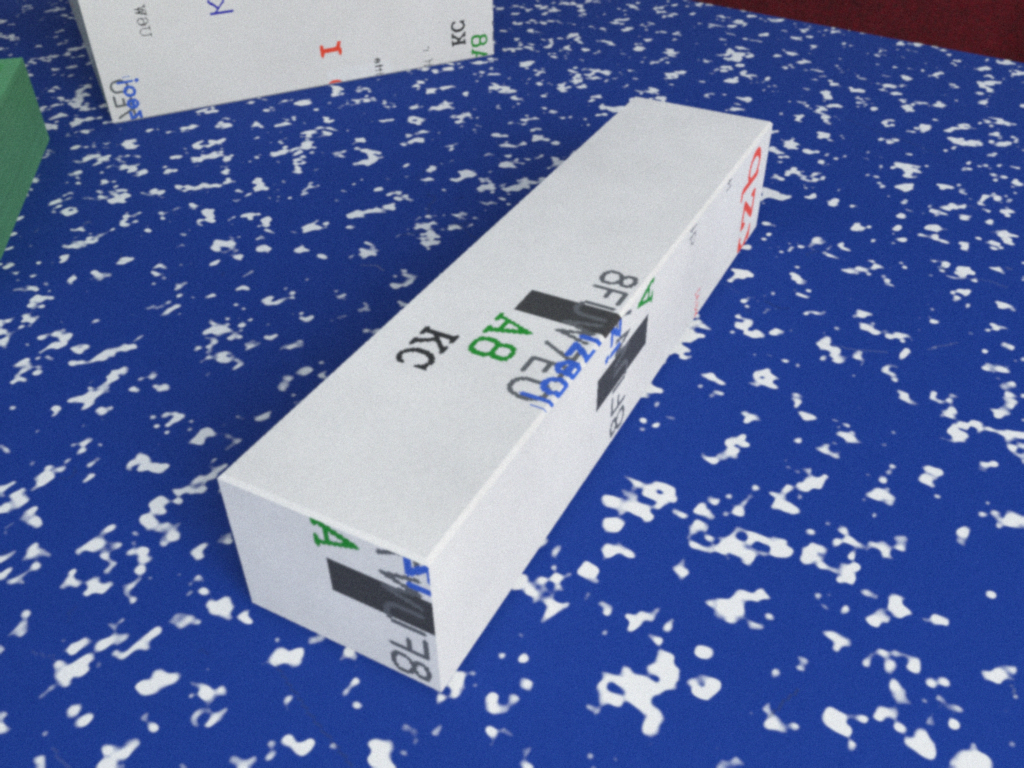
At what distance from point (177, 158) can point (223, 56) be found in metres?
0.053

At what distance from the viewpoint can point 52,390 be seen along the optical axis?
238mm

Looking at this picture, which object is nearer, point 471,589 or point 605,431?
point 471,589

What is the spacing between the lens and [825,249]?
0.285 m

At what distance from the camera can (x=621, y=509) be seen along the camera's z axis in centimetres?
20.3

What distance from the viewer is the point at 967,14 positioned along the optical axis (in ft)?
7.511

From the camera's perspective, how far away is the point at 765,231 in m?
0.293

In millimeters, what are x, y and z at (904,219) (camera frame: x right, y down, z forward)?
(121, -51, 298)

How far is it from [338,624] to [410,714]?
0.020 m

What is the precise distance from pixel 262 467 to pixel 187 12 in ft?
0.822

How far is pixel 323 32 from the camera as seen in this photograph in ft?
1.235

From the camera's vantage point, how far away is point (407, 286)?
0.272 meters

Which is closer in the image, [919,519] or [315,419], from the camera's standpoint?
[315,419]

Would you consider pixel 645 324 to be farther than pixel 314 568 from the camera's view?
Yes

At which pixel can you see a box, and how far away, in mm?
(493, 393), 179 mm

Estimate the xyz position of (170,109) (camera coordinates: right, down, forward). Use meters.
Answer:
(-0.130, -0.105, 0.368)

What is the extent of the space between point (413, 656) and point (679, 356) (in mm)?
112

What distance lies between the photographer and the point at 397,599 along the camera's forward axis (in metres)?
0.158
